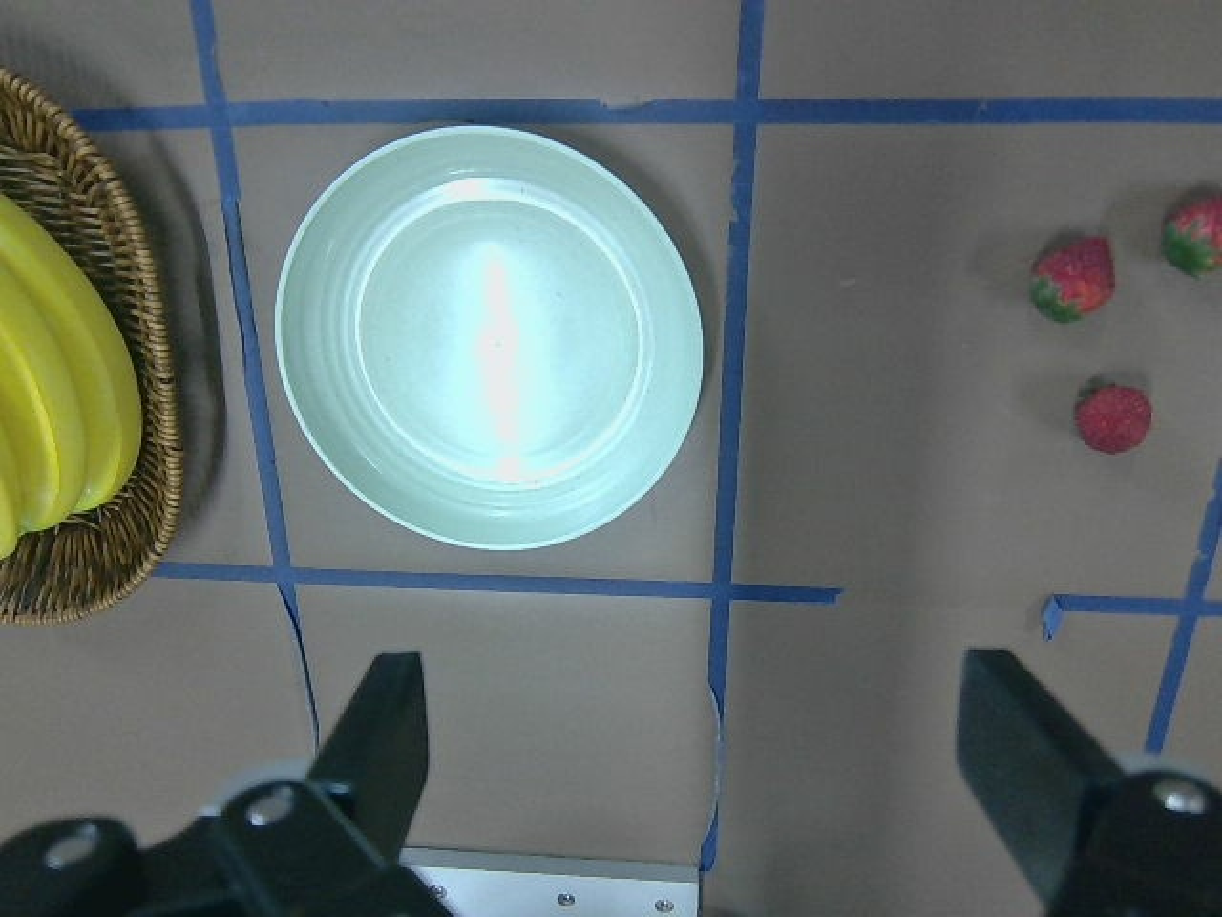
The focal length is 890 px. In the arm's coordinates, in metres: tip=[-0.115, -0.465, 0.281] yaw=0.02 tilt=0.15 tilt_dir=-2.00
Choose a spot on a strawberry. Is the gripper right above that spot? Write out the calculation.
Strawberry: at (1072, 277)
Spot straight below the gripper: (698, 350)
Error right in the image ≈ 0.157 m
Error up in the image ≈ 0.032 m
Image right, in the arm's axes = (cos(yaw), sin(yaw)) = (cos(0.02), sin(0.02)) = (1.000, 0.020)
Image up, in the arm's axes = (-sin(yaw), cos(yaw)) = (-0.020, 1.000)
Move = error right × image right + error up × image up = 0.157 × (1.000, 0.020) + 0.032 × (-0.020, 1.000) = (0.156, 0.035) m
New position = tip + move = (-0.115, -0.465) + (0.156, 0.035) = (0.041, -0.430) m
Distance to move = √(0.156² + 0.035²) = 0.160 m
Lined up (within 0.02 m)? 0.160 ≥ 0.02, so no
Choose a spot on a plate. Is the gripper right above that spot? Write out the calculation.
Plate: at (489, 344)
Spot straight below the gripper: (698, 350)
Error right in the image ≈ -0.099 m
Error up in the image ≈ 0.001 m
Image right, in the arm's axes = (cos(yaw), sin(yaw)) = (cos(0.02), sin(0.02)) = (1.000, 0.020)
Image up, in the arm's axes = (-sin(yaw), cos(yaw)) = (-0.020, 1.000)
Move = error right × image right + error up × image up = -0.099 × (1.000, 0.020) + 0.001 × (-0.020, 1.000) = (-0.099, -0.001) m
New position = tip + move = (-0.115, -0.465) + (-0.099, -0.001) = (-0.214, -0.466) m
Distance to move = √((-0.099)² + (-0.001)²) = 0.099 m
Lined up (within 0.02 m)? 0.099 ≥ 0.02, so no
